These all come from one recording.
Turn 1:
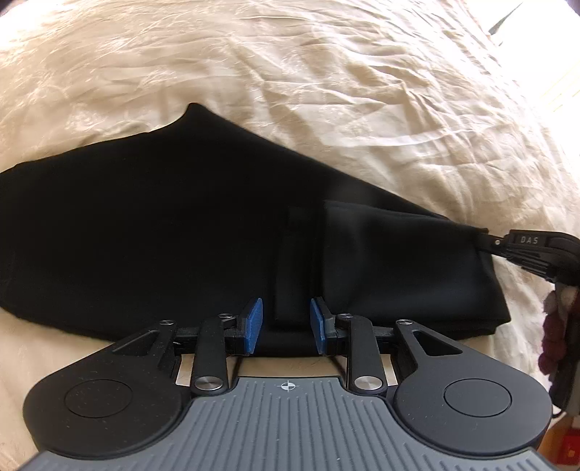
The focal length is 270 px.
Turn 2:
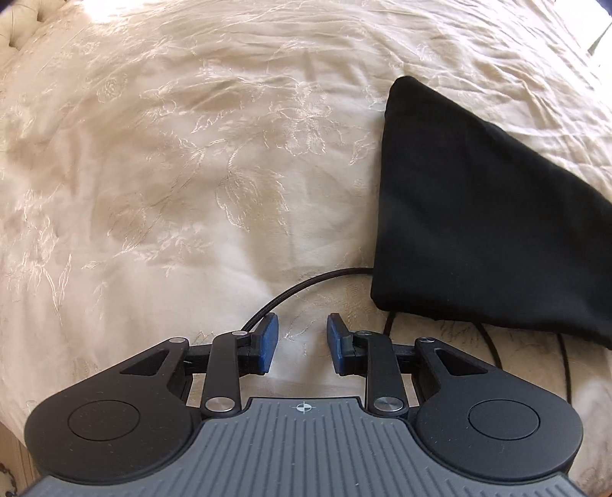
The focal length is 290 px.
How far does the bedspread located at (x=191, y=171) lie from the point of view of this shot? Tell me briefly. About 7.9 in from the camera.
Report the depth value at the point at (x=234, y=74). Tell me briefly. Somewhere near 9.3 in.
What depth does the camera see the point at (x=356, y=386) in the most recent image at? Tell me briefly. Close to 5.7 in.
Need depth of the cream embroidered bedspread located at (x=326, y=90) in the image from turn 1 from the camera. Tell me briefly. Roughly 10.2 in.
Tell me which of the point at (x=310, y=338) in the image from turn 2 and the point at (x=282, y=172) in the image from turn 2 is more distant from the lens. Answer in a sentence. The point at (x=282, y=172) in the image from turn 2 is deeper.
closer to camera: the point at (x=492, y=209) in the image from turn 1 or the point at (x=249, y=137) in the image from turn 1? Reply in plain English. Looks like the point at (x=249, y=137) in the image from turn 1.
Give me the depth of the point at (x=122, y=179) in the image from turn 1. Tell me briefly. 7.2 in from the camera.
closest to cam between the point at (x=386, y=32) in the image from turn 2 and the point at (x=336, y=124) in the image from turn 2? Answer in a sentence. That's the point at (x=336, y=124) in the image from turn 2.
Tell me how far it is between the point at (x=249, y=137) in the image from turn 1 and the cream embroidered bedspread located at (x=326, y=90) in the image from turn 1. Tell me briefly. Roughly 5.0 in in a straight line.
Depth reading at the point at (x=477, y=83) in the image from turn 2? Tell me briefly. Approximately 9.3 in.
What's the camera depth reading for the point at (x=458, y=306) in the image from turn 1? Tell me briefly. Depth: 7.8 in.
